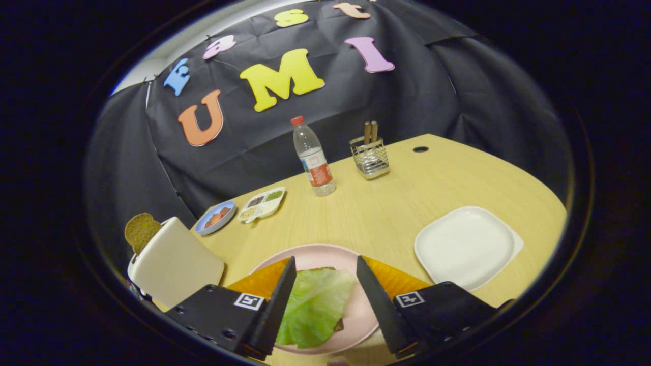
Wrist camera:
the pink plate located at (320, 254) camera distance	8.9 inches.
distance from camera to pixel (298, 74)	22.9 inches.
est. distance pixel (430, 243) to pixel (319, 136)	26.6 inches.
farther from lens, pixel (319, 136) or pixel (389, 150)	Pixel (319, 136).
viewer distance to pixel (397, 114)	27.5 inches.
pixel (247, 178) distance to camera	30.3 inches.
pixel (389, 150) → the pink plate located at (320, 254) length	19.3 inches.
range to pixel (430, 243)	7.2 inches.
